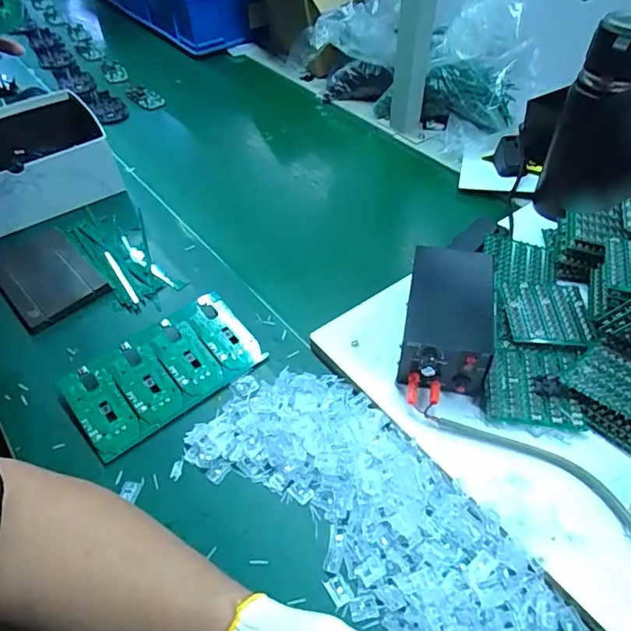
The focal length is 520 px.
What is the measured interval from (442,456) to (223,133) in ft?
2.583

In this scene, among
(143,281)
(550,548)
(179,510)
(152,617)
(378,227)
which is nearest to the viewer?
(152,617)

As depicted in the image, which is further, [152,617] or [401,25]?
[401,25]

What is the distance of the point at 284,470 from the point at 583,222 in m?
0.438

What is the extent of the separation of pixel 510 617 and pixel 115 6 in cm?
143.4

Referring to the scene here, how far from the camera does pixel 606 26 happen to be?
55.7 centimetres

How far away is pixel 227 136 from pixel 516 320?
69.5 centimetres

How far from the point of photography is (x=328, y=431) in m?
0.474

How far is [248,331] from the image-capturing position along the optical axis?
0.568 metres

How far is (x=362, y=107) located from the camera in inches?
37.62

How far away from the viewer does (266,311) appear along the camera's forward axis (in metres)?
0.595

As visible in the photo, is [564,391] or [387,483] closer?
[387,483]

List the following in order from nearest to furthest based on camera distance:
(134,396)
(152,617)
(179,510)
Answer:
(152,617), (179,510), (134,396)

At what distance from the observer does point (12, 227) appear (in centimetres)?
67.7

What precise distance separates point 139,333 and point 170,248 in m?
0.146

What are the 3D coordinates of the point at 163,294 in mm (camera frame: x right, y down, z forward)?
(-182, -26, 618)

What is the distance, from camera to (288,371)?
535 mm

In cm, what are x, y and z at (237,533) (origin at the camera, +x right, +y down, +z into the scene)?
(-6.5, 18.3, 43.4)

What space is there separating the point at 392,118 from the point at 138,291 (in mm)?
549

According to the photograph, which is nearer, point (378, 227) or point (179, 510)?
point (179, 510)

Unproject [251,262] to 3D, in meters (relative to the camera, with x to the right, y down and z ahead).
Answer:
(-0.148, -0.123, 1.189)

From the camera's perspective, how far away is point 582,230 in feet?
1.935

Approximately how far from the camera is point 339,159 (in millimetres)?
1041
